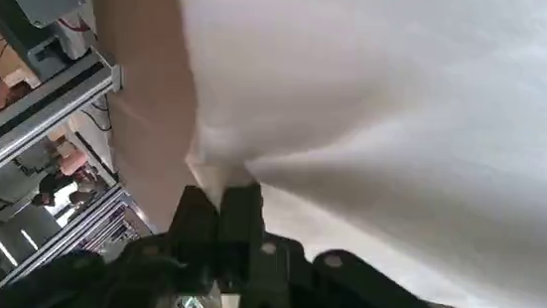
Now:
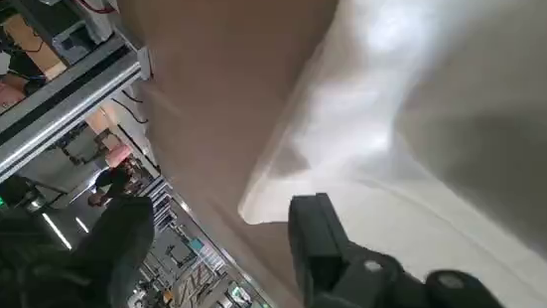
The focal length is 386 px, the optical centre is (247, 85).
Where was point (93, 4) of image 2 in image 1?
[70, 23]
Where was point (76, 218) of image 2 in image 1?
[22, 230]
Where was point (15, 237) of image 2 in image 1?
out of view
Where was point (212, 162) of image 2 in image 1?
[172, 166]
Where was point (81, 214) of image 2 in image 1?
[27, 226]
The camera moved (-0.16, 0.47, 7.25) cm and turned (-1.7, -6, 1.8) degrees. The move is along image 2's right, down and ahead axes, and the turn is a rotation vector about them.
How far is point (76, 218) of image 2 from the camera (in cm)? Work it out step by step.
In image 1: (22, 230)
Lens distortion: small
With the camera's turn undone = (22, 230) rotated by (1.7, 6, -1.8) degrees = (79, 216)
Shift in x = 79 - 76 = 3 px, too small to triangulate
Depth by eye ≈ 434.2 cm
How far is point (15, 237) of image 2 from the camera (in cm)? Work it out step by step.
In image 1: out of view, so can't triangulate
Depth by eye ≈ 429.7 cm
